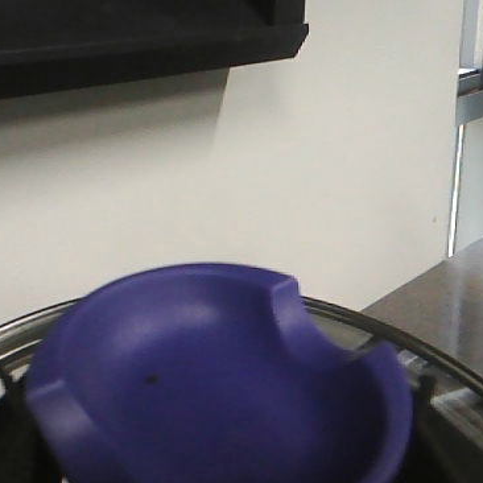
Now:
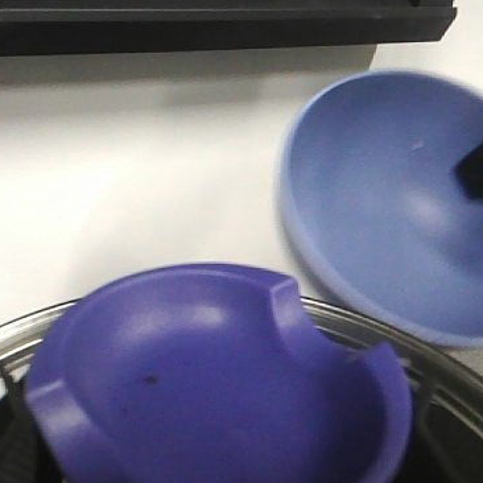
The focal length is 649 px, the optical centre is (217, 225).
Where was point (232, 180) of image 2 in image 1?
[102, 223]
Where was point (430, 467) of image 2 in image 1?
on the gripper
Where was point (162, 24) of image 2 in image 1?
[9, 69]
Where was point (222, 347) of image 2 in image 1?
moved
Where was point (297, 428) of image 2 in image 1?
moved
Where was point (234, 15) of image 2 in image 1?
[89, 51]
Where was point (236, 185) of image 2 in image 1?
[107, 228]
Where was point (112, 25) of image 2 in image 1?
out of view
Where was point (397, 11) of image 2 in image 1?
[254, 32]
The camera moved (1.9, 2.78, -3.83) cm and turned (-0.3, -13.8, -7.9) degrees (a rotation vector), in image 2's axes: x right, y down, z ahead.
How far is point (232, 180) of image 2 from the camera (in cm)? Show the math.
In image 1: (102, 223)
Lens distortion: small
With the camera's turn undone = (102, 223) rotated by (0.3, 13.8, 7.9) degrees = (261, 215)
Parallax in y = 215 - 180 = 35 px
Pixels from centre = 215 - 225 = -10 px
Depth = (focal length * move down - pixels from centre * move ahead) / parallax = (649 * 2.78 - (-10) * (-3.83)) / 35 = (1804.22 - 38.3) / 35 = 1765.92 / 35 = 50.5 cm
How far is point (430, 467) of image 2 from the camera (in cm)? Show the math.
In image 1: it moves with the camera, so can't triangulate
Depth by eye: about 9.9 cm
